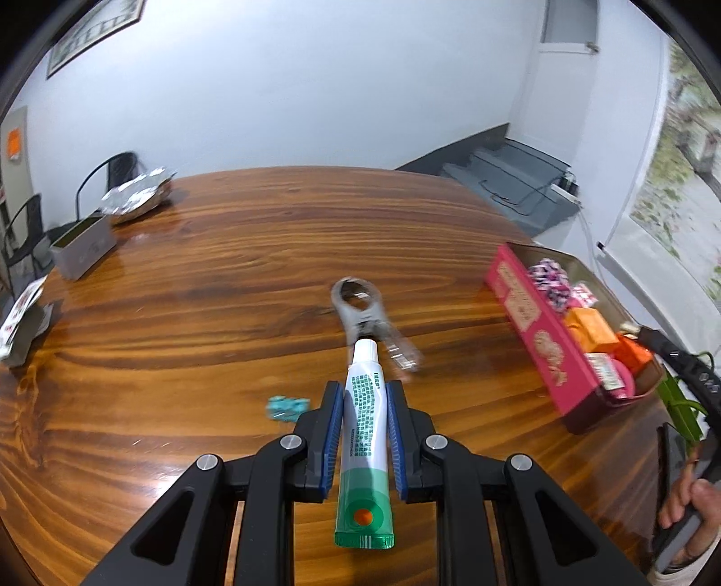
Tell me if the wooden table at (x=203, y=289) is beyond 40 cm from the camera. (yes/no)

No

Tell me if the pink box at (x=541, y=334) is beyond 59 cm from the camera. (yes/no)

No

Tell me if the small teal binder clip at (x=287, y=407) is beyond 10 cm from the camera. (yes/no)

Yes

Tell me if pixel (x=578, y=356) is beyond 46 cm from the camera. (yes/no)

No

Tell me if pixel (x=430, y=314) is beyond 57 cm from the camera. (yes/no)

No

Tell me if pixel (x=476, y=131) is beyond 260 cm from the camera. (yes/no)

No

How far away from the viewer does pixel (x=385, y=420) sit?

The picture puts pixel (x=385, y=420) at a depth of 10.8 cm.

